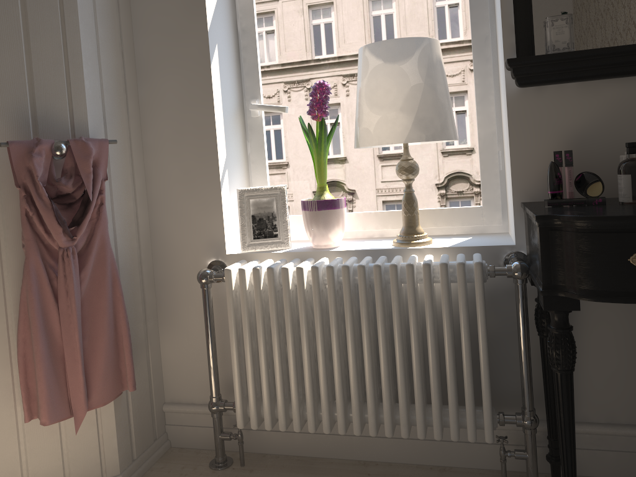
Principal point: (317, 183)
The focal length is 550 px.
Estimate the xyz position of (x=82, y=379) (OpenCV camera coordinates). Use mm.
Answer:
(-691, 575, 1608)

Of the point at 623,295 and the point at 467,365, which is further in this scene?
the point at 467,365

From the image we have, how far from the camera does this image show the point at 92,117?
67.2 inches

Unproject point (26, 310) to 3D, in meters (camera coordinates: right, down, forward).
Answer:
(-0.82, 0.36, 1.55)

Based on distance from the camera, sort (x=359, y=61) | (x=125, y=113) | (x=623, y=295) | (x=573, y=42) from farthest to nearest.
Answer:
(x=125, y=113)
(x=359, y=61)
(x=573, y=42)
(x=623, y=295)

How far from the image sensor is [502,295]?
167 centimetres

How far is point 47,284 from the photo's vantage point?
61.7 inches

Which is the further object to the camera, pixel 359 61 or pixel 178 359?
pixel 178 359

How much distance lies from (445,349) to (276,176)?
0.90 m

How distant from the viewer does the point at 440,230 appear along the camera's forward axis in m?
1.97

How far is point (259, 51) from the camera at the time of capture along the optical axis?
2.10 meters

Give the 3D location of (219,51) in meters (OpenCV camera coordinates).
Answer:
(-0.35, -0.47, 1.95)

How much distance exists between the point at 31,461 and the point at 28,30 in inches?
49.7

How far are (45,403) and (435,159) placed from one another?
143 cm

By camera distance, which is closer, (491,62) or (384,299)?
(384,299)

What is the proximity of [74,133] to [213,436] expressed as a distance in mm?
1143

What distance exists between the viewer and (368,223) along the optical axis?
2.01 meters

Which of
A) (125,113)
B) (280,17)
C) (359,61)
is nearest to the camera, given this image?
(359,61)

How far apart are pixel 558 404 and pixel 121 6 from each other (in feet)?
5.90

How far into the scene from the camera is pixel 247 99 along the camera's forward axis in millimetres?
2108

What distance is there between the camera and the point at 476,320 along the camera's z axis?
1.69m

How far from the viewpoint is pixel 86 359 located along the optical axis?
1652 millimetres

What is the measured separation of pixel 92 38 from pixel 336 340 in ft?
3.96
